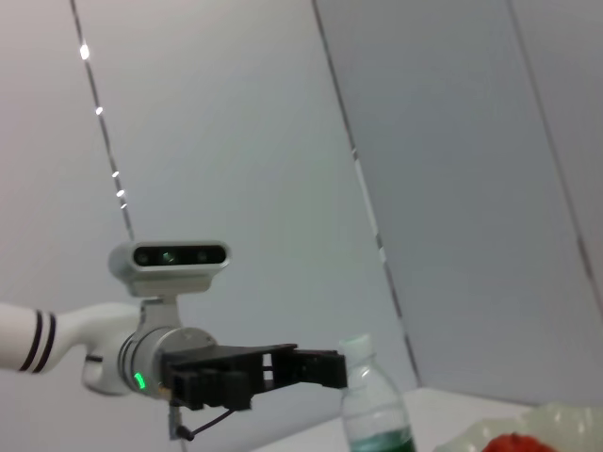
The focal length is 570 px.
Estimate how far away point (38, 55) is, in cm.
87.3
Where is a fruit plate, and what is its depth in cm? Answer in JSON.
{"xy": [568, 428], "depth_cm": 55.0}
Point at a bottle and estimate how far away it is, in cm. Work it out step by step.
Location: (373, 410)
Endpoints: (342, 402), (398, 391)
Apparent size = √((398 − 342)² + (402 − 391)²) = 57 px
Physical size ≈ 5.2 cm
Distance = focal length × physical size ÷ apparent size = 570 × 5.2 ÷ 57 = 52.0 cm
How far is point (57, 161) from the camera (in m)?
0.853
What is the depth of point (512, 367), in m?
0.780
